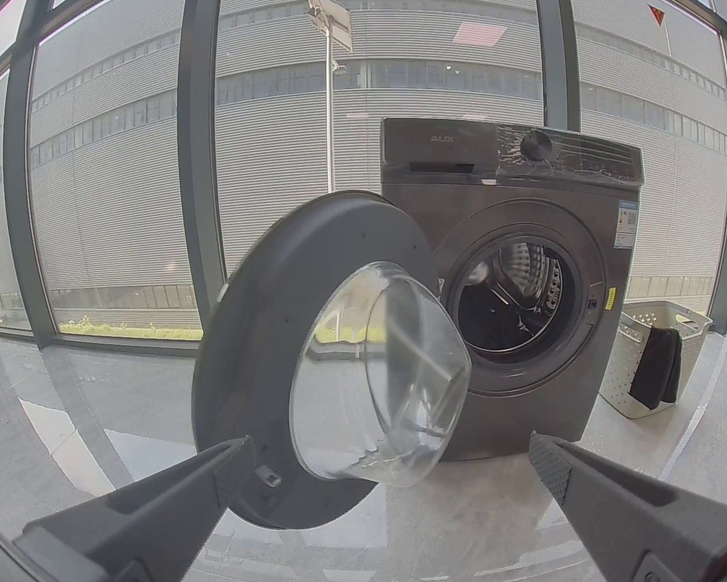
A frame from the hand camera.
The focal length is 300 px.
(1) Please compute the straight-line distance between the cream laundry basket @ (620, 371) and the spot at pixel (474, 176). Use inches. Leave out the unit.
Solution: 34.5
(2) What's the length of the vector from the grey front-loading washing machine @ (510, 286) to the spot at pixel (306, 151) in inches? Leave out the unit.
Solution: 36.5
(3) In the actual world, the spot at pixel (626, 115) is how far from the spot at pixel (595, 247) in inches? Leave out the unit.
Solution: 41.9
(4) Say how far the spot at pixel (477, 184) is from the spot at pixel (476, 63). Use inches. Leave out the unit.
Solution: 36.3
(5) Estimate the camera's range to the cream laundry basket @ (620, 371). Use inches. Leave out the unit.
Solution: 30.7
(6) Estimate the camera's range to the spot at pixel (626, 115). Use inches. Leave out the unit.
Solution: 36.3
